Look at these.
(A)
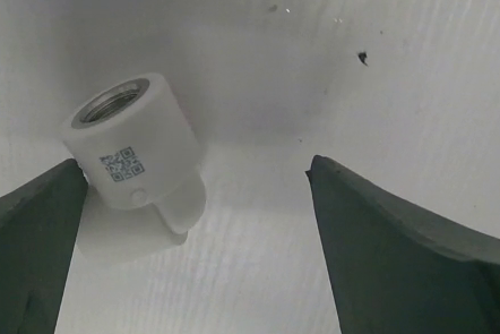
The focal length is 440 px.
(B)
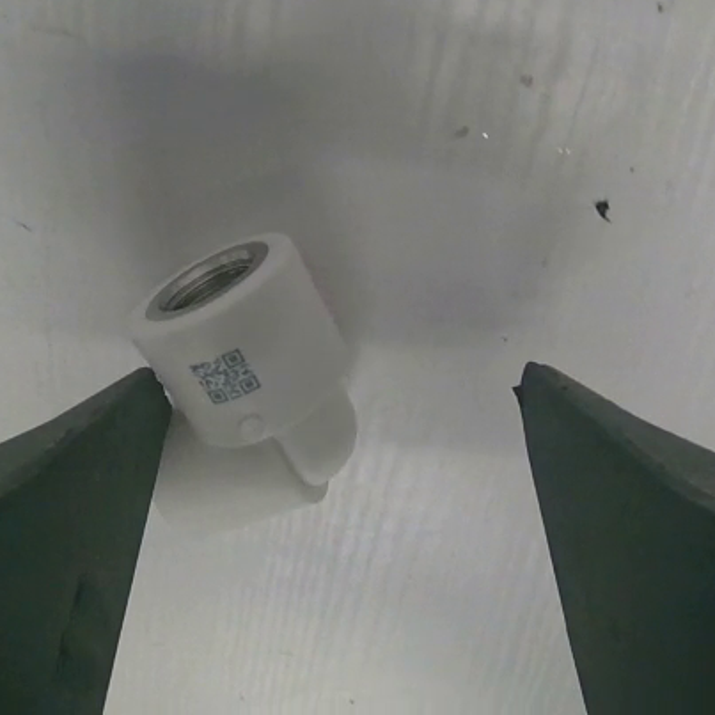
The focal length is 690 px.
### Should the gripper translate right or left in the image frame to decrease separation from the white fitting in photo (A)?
left

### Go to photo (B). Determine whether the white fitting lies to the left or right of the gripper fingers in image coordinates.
left

